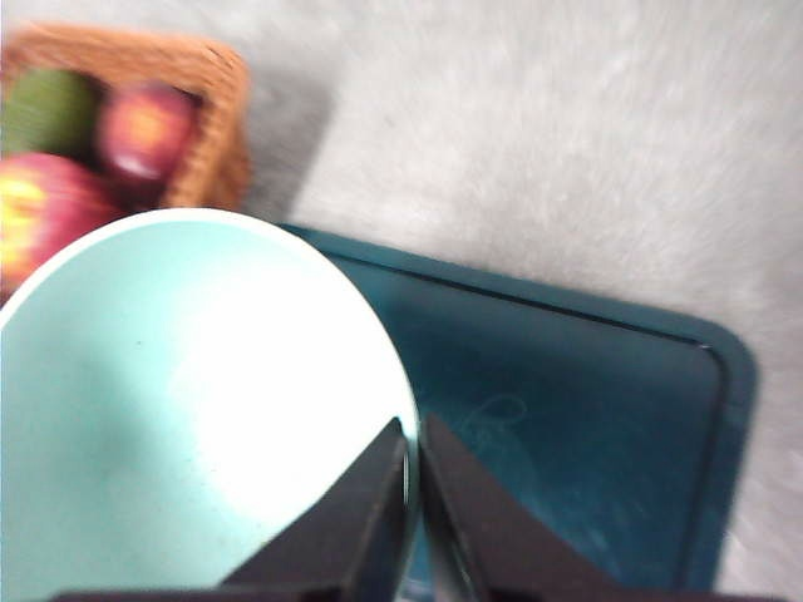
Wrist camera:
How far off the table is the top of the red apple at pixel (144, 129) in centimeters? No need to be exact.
8
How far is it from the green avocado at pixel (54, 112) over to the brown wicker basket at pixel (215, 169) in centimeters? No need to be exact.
11
